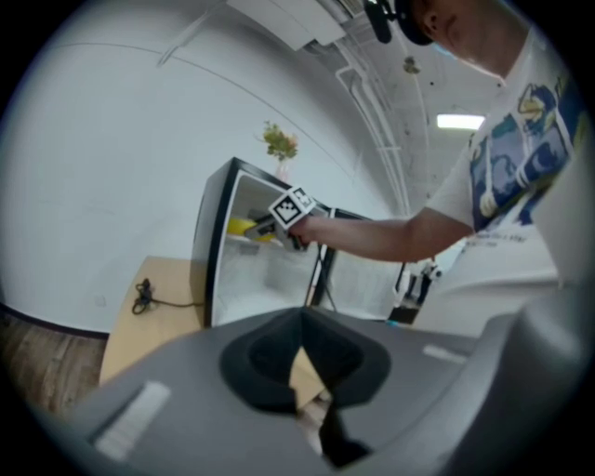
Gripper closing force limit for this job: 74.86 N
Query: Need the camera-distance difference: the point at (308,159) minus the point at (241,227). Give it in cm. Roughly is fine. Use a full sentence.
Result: The point at (308,159) is farther from the camera than the point at (241,227) by 97 cm.
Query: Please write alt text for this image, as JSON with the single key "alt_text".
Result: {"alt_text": "Fisheye view of a person reaching into an open mini-fridge-like cabinet with a marker-covered handheld device"}
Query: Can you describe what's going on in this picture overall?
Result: A person in a white T-shirt with a colourful print is reaching into a small open cabinet, which looks like a mini fridge, holding a device with black-and-white marker patterns on it. Something yellow is inside the cabinet, and a plant or flower arrangement appears above it. The view is a round fisheye image with dark grey gripper parts filling the bottom.
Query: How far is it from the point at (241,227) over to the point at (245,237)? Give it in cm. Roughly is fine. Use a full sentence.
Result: A straight line from the point at (241,227) to the point at (245,237) would be 3 cm long.
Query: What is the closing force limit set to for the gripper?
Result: 74.86 N
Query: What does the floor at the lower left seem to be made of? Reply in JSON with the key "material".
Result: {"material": "wood or wood-look planks"}
